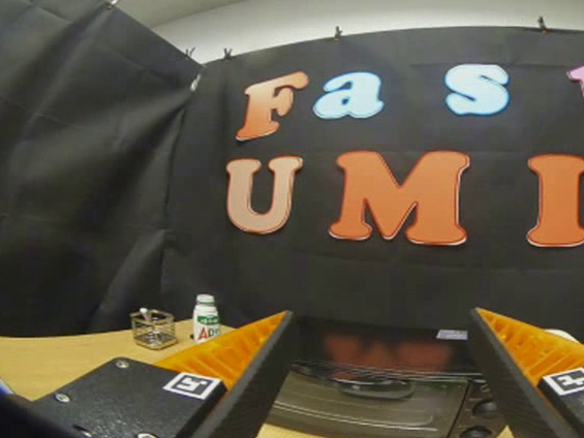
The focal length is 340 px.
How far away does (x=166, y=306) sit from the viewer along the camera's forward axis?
145.5 cm

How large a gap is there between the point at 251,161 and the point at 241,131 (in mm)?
168

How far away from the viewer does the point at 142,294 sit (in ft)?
4.625

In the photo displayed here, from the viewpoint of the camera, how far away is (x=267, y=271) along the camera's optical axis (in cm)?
115.5

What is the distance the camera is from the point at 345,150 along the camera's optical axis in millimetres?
1037

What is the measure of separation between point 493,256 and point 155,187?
54.22 inches

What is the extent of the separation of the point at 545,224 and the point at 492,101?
1.466ft

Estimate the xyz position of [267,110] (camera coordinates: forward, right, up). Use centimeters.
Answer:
(125.1, -11.3, 47.5)

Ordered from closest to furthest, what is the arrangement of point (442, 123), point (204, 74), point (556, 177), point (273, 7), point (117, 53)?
point (556, 177), point (442, 123), point (117, 53), point (204, 74), point (273, 7)

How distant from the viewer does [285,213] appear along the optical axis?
113.7 cm

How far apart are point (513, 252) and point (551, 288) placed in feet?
0.523

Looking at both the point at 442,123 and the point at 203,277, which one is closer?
the point at 442,123

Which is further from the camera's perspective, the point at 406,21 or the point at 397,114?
the point at 406,21

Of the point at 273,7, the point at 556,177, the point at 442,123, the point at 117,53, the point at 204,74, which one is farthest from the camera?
the point at 273,7

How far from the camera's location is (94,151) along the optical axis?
1175 millimetres

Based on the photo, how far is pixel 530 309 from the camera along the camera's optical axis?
68.9 cm

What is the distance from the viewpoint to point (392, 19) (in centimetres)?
165.8

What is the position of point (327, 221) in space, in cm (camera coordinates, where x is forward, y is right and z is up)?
(104.2, 10.7, -0.9)

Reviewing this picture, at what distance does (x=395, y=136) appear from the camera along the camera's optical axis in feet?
3.124

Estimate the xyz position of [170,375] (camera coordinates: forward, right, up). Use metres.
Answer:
(0.091, -0.042, -0.055)

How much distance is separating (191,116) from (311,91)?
637 mm

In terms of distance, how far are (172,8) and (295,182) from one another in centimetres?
254.6

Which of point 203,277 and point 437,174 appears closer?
point 437,174
